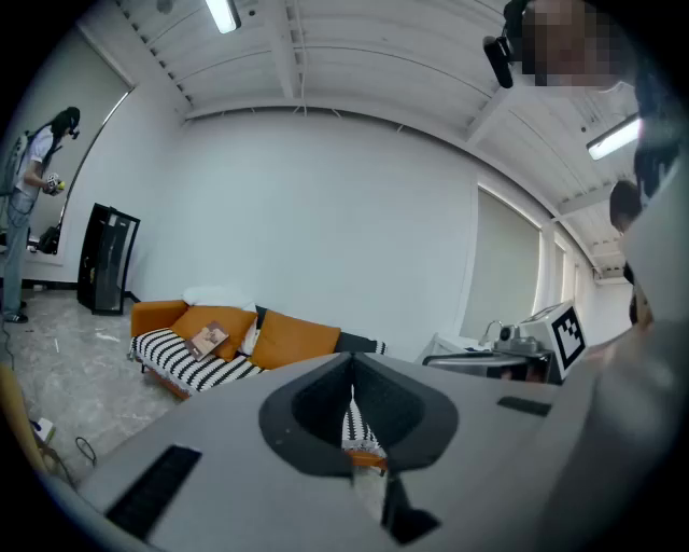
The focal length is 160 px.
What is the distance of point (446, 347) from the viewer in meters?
1.063

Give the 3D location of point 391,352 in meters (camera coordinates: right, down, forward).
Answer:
(0.356, 0.609, 1.213)

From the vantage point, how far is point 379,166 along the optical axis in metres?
1.311

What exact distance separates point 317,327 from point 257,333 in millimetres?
445

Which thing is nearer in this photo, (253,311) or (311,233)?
(253,311)

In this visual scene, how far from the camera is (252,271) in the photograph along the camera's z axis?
121.9 centimetres

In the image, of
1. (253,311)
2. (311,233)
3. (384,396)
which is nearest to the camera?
(384,396)

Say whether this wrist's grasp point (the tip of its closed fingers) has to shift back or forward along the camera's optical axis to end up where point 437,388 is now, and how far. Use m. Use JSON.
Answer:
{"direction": "back", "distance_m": 0.050}

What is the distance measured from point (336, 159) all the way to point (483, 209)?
5.208ft

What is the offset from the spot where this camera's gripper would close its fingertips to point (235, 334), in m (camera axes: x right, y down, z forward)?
(-0.711, 0.315, 0.764)

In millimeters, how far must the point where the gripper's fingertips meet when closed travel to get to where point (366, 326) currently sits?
1169

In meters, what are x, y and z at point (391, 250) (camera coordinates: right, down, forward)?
(0.355, -0.205, 1.265)

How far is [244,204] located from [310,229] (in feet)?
2.252

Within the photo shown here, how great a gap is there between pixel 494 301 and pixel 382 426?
1932 millimetres

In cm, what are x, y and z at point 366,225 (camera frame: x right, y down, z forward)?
(15.8, -40.6, 127.1)

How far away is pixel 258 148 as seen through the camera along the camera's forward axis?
4.268ft

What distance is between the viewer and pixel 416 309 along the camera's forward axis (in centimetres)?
124.2

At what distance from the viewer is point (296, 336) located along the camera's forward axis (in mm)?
972

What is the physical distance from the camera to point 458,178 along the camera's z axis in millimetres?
1328

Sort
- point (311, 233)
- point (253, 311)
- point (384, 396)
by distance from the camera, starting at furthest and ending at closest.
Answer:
point (311, 233) → point (253, 311) → point (384, 396)

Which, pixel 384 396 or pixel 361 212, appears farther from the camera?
pixel 361 212

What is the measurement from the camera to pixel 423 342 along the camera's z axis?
1227 mm

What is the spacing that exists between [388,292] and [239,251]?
1.280 metres

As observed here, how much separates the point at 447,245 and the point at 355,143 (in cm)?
128.9

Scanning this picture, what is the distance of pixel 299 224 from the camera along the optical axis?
1.257 metres

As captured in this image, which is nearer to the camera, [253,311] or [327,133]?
[253,311]

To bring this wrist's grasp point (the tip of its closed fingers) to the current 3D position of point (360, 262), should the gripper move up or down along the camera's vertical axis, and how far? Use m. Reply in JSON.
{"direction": "up", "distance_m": 0.160}
